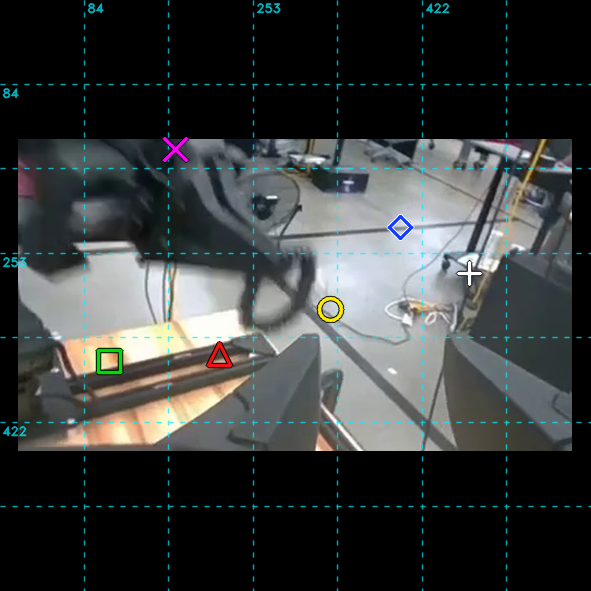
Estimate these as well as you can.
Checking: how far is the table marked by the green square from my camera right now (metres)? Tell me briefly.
Looks like 0.75 m.

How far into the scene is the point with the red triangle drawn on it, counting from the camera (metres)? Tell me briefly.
I'd estimate 0.80 m.

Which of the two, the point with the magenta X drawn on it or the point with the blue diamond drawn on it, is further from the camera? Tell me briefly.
Farther: the point with the blue diamond drawn on it

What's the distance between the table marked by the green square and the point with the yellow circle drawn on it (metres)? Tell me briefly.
The distance is about 1.96 m.

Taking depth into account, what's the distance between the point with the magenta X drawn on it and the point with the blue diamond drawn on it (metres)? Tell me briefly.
roughly 3.95 m

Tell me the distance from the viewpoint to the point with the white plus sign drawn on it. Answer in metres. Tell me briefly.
3.38 m from the camera.

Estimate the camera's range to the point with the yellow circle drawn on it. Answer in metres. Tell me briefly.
Roughly 2.65 m.

